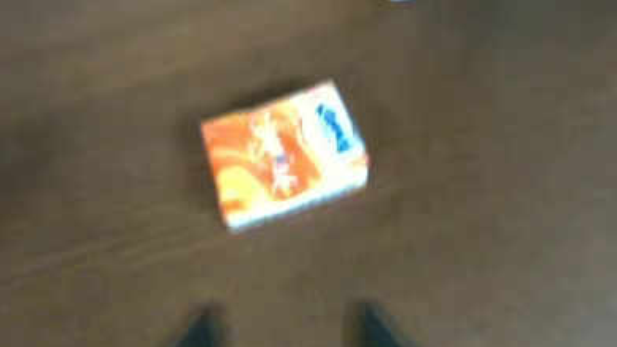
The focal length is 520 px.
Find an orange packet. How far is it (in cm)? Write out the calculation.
Location: (283, 146)
Edge pixels: (214, 178), (356, 131)
Size in the image = √((356 - 214)² + (178 - 131)²) = 150 px
True size ≈ 7.1 cm
Distance = focal length × true size / size in the image = 520 × 7.1 / 150 = 24.6 cm
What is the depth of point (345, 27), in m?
0.294
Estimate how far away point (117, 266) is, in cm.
26.3
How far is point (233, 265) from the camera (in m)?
0.260
